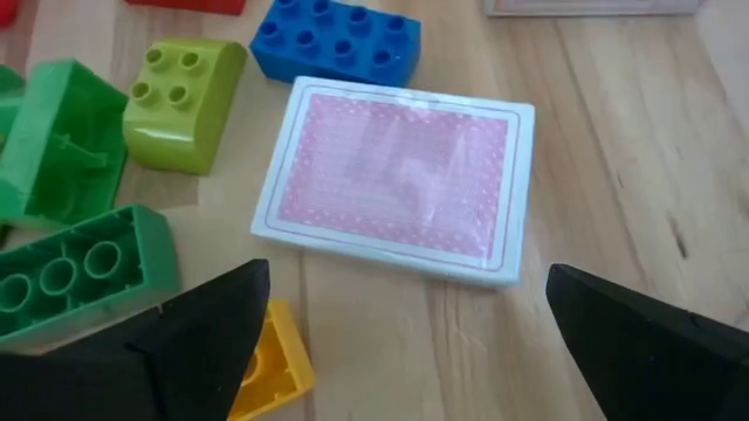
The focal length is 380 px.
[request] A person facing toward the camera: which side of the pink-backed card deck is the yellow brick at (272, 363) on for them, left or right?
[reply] Right.
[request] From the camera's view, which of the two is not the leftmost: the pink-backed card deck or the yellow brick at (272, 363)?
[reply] The pink-backed card deck.
